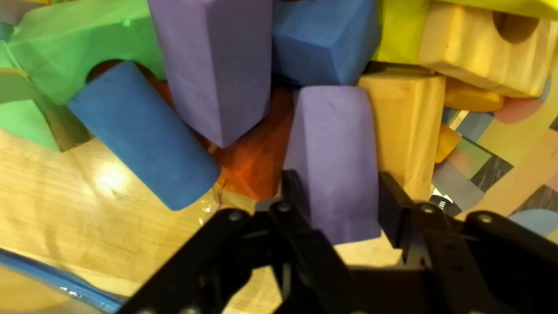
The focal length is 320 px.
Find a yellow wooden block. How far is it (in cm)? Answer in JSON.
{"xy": [406, 130], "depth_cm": 16.1}
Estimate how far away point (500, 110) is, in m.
0.18
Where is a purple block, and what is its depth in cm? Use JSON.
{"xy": [340, 144], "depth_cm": 15.4}
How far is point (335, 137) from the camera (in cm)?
15.3
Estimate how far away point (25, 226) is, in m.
0.28
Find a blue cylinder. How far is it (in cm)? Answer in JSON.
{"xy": [144, 134], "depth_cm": 16.4}
